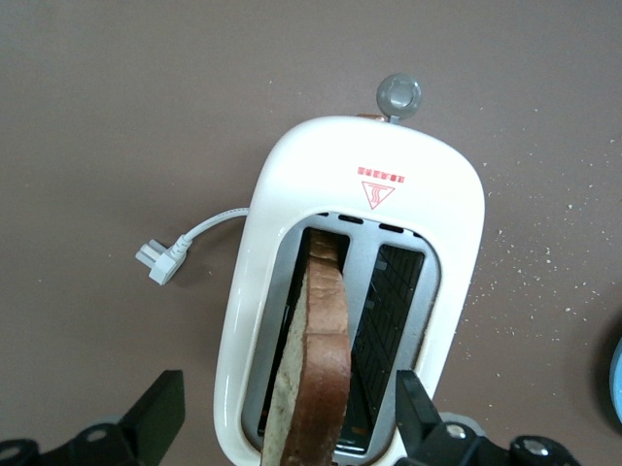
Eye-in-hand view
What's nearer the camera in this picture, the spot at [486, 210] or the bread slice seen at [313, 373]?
The bread slice seen at [313, 373].
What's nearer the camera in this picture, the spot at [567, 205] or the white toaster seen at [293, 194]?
The white toaster seen at [293, 194].
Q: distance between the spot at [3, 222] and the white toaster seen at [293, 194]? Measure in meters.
Straight line: 0.328 meters.
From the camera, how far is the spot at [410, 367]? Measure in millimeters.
Depth: 212 millimeters.
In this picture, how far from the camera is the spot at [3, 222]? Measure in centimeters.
Somewhere near 35.3 centimeters.
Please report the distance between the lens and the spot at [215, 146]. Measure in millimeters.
Estimated at 342 millimeters.
